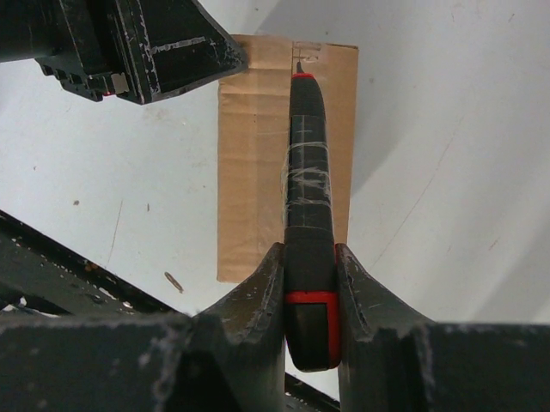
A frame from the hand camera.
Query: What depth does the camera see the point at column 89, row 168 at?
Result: 15.0 inches.
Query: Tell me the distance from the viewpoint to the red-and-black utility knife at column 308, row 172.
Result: 5.4 inches.
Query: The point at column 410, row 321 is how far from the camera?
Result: 2.8 inches.
